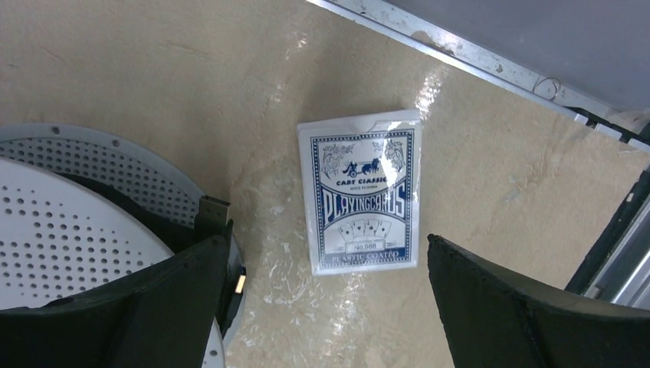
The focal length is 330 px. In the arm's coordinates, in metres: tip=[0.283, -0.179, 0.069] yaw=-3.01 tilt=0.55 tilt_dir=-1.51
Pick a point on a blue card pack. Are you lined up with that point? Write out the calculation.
Blue card pack: pixel (359, 149)
Where the gripper would land: (324, 216)
Gap right in the image: about 0.019 m
Gap up in the image: about 0.038 m
Image right, in the arm's axes = (cos(yaw), sin(yaw)) = (cos(-3.01), sin(-3.01)) = (-0.991, -0.131)
Image up, in the arm's axes = (-sin(yaw), cos(yaw)) = (0.131, -0.991)
Move = gap right * image right + gap up * image up = 0.019 * (-0.991, -0.131) + 0.038 * (0.131, -0.991) = (-0.014, -0.040) m
Target = tip + move = (0.283, -0.179) + (-0.014, -0.040) = (0.269, -0.219) m
Length of the move = sqrt((-0.014)^2 + (-0.040)^2) = 0.042 m
Lined up (within 0.02 m)? 0.042 >= 0.02, so no
